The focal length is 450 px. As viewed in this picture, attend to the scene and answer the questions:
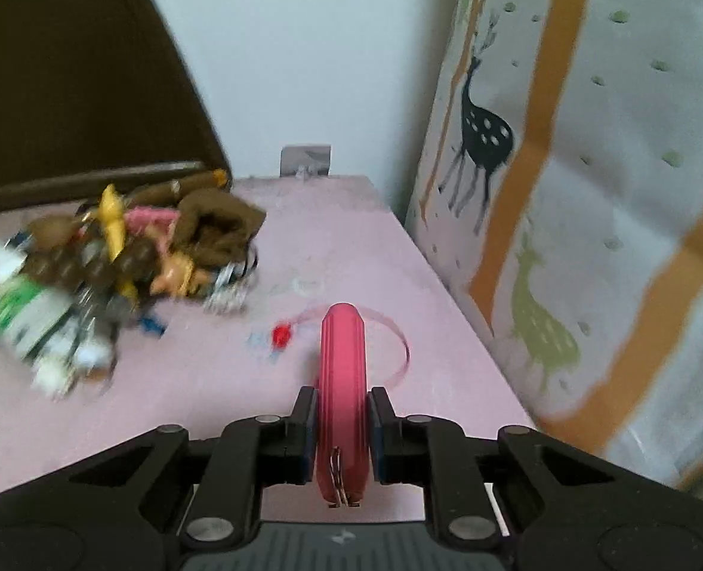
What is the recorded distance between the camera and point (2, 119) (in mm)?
295

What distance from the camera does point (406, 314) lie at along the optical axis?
1.067ft

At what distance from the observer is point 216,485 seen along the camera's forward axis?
70 mm

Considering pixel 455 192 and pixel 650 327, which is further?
pixel 455 192

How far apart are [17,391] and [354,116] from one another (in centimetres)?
39.9

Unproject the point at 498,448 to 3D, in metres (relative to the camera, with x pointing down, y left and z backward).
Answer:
(0.036, -0.033, -0.091)

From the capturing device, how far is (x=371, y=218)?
0.42 metres

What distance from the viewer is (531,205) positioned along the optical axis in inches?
9.63

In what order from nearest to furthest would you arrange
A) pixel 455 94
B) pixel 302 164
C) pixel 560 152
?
pixel 560 152 → pixel 455 94 → pixel 302 164

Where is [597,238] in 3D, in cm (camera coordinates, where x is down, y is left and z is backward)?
(-2.4, -12.7, -20.6)

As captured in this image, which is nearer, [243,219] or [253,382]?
[253,382]

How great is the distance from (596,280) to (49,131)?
44.2 cm

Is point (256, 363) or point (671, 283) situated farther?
point (256, 363)

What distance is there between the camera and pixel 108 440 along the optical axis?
20.9 centimetres

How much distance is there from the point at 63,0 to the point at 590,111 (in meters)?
0.39

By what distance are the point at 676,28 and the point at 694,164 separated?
2.43 inches

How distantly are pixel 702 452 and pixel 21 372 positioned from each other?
423 millimetres

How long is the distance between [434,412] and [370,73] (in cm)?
33.6

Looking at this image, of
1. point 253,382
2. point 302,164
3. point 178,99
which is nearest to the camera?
point 253,382

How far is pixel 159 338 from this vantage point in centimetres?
27.0

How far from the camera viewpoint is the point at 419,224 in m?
0.41

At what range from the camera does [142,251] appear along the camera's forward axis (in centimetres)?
26.2

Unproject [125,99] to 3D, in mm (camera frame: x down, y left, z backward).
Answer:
(-165, 199, -335)
